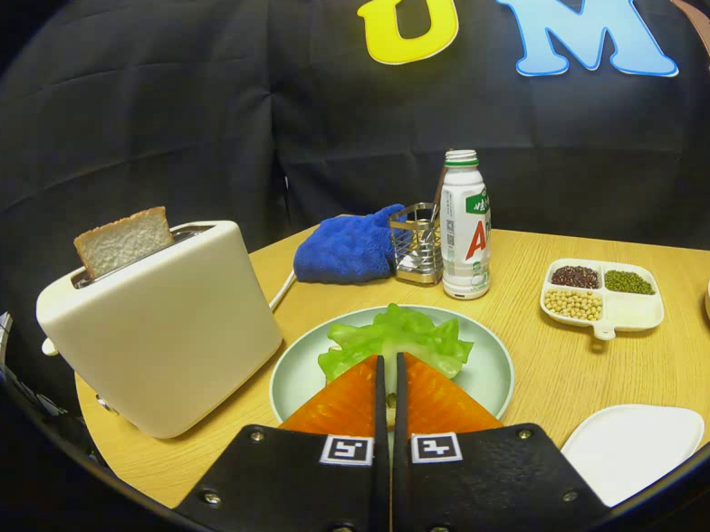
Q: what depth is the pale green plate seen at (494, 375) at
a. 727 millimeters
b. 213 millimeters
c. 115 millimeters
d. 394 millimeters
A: b.
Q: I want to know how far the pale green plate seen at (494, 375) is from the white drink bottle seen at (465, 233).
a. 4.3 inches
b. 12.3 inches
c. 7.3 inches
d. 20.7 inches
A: c.
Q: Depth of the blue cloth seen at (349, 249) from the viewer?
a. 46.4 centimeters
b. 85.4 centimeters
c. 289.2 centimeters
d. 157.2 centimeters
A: a.
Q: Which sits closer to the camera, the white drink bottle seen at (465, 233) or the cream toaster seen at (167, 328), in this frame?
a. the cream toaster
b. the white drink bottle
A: a.
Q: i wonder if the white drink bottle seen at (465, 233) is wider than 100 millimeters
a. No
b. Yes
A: a.
